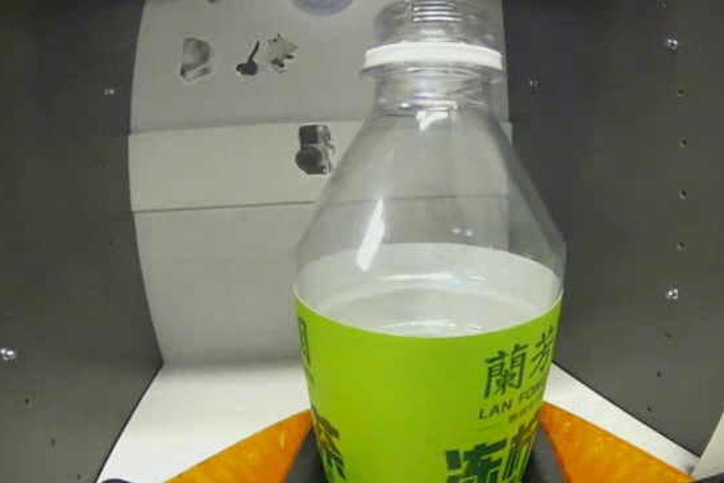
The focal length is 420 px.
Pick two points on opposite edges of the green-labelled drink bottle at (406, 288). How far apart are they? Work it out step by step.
True size ≈ 6.0 cm
Endpoints: (295, 283), (562, 296)
Size in the image = √((562 - 295)² + (296 - 283)²) = 267 px
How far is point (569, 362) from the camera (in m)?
0.312
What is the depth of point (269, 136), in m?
0.346
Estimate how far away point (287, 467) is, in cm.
9.2
